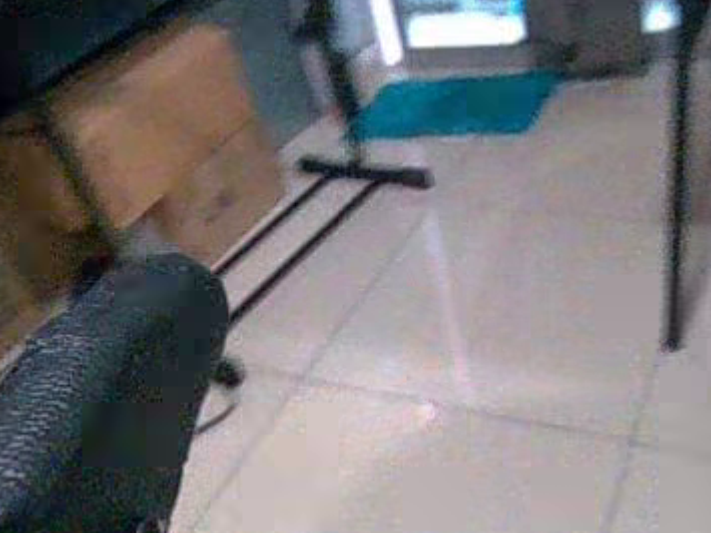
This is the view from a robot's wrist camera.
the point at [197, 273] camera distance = 101 millimeters.
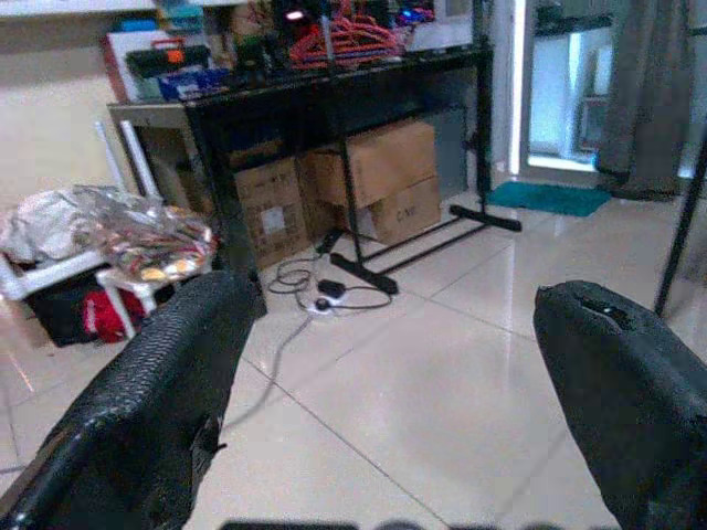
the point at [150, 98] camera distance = 1479 millimeters.
